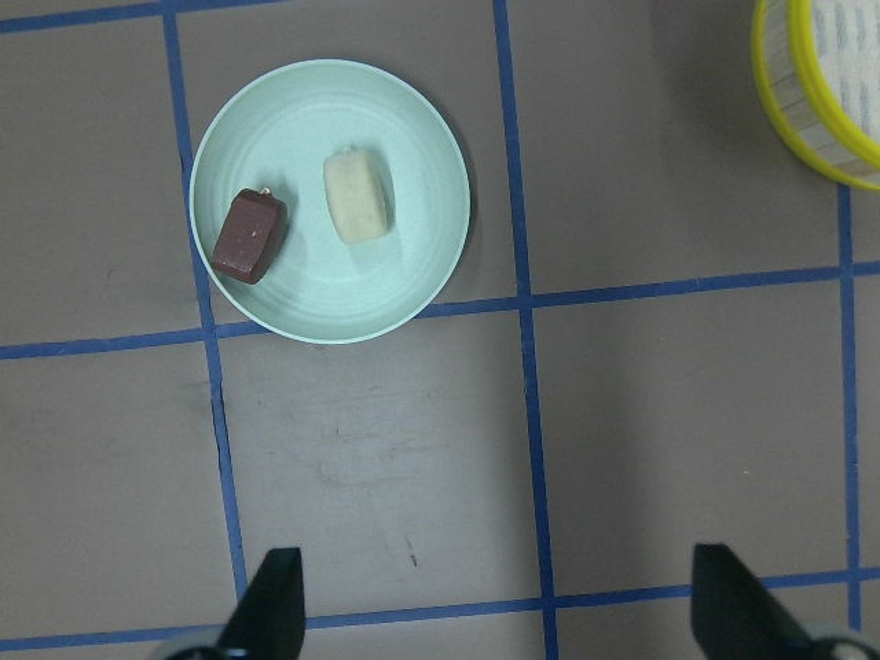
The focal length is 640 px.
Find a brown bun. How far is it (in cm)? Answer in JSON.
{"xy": [250, 235], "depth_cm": 43.5}
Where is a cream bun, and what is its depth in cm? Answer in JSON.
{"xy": [358, 198], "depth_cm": 43.3}
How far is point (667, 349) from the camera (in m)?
0.482
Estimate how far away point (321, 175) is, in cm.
47.2
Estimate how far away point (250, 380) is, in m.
0.489
